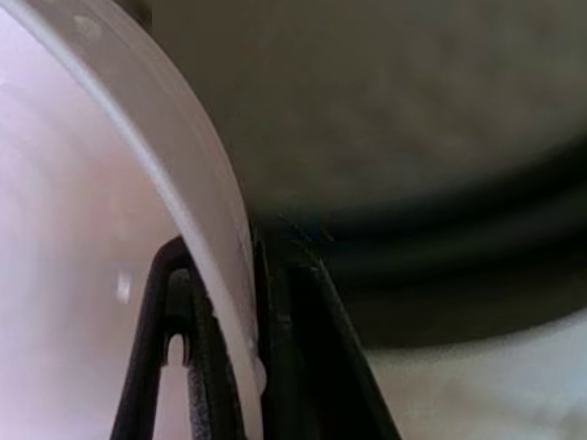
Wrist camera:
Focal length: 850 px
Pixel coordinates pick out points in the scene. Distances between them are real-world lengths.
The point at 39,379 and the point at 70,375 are 0.3 inches apart.
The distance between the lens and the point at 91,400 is 7.5 inches.
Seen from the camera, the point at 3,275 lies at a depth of 7.3 inches.
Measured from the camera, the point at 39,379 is 7.6 inches away.
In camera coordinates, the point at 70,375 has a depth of 7.5 inches.
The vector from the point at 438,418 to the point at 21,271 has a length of 14.0 inches.
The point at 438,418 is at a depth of 19.4 inches.
